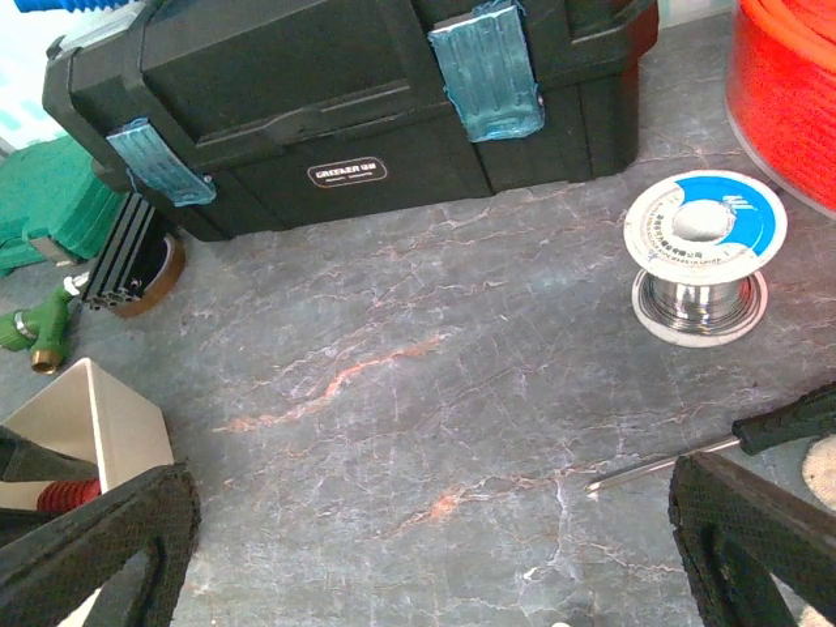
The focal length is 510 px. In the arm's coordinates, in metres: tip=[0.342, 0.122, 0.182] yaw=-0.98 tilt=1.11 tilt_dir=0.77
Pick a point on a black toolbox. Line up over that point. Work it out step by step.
Black toolbox: at (277, 97)
Going straight down, the gripper lands at: (559, 589)
Gap right in the picture ≈ -0.109 m
Gap up in the picture ≈ 0.255 m
Picture right, in the arm's axes = (cos(yaw), sin(yaw)) = (cos(-0.98), sin(-0.98)) = (0.557, -0.830)
Picture up, in the arm's axes = (-sin(yaw), cos(yaw)) = (0.830, 0.557)
Move = gap right × picture right + gap up × picture up = -0.109 × (0.557, -0.830) + 0.255 × (0.830, 0.557) = (0.151, 0.233) m
New position = tip + move = (0.342, 0.122) + (0.151, 0.233) = (0.493, 0.355) m
Length of the move = √(0.151² + 0.233²) = 0.278 m
Already lined up (within 0.02 m)? 0.278 ≥ 0.02, so no
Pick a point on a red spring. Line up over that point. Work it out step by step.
Red spring: at (59, 497)
Going straight down, the gripper lands at: (559, 589)
Gap right in the picture ≈ -0.300 m
Gap up in the picture ≈ 0.058 m
Picture right, in the arm's axes = (cos(yaw), sin(yaw)) = (cos(-0.98), sin(-0.98)) = (0.557, -0.830)
Picture up, in the arm's axes = (-sin(yaw), cos(yaw)) = (0.830, 0.557)
Move = gap right × picture right + gap up × picture up = -0.300 × (0.557, -0.830) + 0.058 × (0.830, 0.557) = (-0.119, 0.281) m
New position = tip + move = (0.342, 0.122) + (-0.119, 0.281) = (0.223, 0.403) m
Length of the move = √((-0.119)² + 0.281²) = 0.305 m
Already lined up (within 0.02 m)? 0.305 ≥ 0.02, so no
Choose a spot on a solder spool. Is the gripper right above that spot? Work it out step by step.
Solder spool: at (703, 231)
Going straight down, the gripper lands at: (559, 589)
Gap right in the picture ≈ 0.094 m
Gap up in the picture ≈ 0.131 m
Picture right, in the arm's axes = (cos(yaw), sin(yaw)) = (cos(-0.98), sin(-0.98)) = (0.557, -0.830)
Picture up, in the arm's axes = (-sin(yaw), cos(yaw)) = (0.830, 0.557)
Move = gap right × picture right + gap up × picture up = 0.094 × (0.557, -0.830) + 0.131 × (0.830, 0.557) = (0.161, -0.005) m
New position = tip + move = (0.342, 0.122) + (0.161, -0.005) = (0.503, 0.117) m
Length of the move = √(0.161² + (-0.005)²) = 0.161 m
Lined up (within 0.02 m)? 0.161 ≥ 0.02, so no
